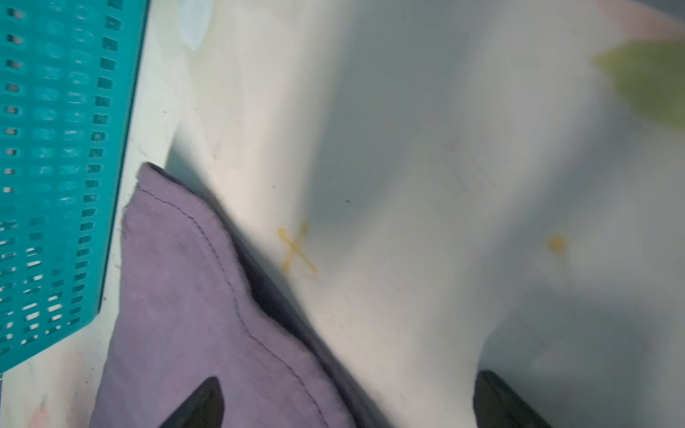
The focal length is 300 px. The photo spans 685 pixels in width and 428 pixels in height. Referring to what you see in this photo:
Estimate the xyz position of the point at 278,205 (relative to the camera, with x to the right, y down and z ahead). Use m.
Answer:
(-0.028, -0.004, 0.133)

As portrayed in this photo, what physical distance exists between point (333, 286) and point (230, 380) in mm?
86

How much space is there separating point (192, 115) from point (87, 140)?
3.15 inches

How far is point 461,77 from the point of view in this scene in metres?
0.09

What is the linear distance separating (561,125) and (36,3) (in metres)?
0.22

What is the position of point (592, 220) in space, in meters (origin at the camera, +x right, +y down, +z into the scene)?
(0.063, 0.002, 0.077)

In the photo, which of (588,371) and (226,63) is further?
(226,63)

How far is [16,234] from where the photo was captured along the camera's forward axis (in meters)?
0.18

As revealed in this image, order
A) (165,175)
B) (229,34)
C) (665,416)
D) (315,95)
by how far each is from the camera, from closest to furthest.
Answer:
(665,416) → (315,95) → (229,34) → (165,175)

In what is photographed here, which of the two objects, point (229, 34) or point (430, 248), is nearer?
point (430, 248)

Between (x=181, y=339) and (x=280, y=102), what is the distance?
14.1 cm

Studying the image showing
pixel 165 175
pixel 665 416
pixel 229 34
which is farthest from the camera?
pixel 165 175

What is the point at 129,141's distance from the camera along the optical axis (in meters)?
0.20

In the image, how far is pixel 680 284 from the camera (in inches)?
2.74

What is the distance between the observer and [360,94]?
0.357 ft

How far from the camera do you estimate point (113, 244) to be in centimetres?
23.3

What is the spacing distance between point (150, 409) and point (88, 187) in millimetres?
147

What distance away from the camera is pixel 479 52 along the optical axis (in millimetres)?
87

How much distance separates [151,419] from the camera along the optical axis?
21.0 centimetres

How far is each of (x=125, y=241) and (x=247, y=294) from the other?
0.379 feet

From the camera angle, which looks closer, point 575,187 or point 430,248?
point 575,187

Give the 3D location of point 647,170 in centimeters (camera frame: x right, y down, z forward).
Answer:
(7.1, -0.9, 7.1)

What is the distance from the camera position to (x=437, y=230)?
98mm
